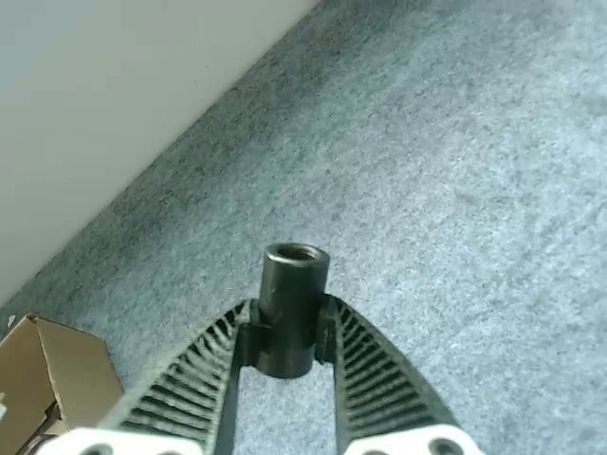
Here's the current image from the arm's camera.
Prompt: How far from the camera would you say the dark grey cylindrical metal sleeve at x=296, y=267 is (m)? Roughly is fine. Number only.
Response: 0.11

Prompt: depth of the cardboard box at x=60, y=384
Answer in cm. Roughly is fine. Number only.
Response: 23

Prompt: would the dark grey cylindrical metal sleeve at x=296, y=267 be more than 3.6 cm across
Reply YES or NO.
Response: NO

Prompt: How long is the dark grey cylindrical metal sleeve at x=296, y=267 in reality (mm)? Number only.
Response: 37

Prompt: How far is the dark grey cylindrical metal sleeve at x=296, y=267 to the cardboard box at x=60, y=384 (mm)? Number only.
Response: 198

